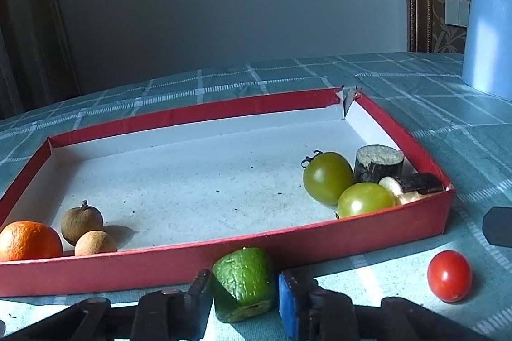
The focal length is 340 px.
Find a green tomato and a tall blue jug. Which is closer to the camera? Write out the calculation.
Green tomato: pixel (327, 174), depth ≈ 21.0 cm
Tall blue jug: pixel (503, 43), depth ≈ 35.3 cm
Comparison: 21.0 < 35.3
Answer: green tomato
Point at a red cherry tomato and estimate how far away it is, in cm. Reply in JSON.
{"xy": [448, 270], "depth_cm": 14.2}
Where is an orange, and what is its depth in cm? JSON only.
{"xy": [22, 239], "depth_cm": 16.4}
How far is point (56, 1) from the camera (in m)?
0.974
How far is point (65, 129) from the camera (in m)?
0.417
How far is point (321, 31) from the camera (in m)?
0.997
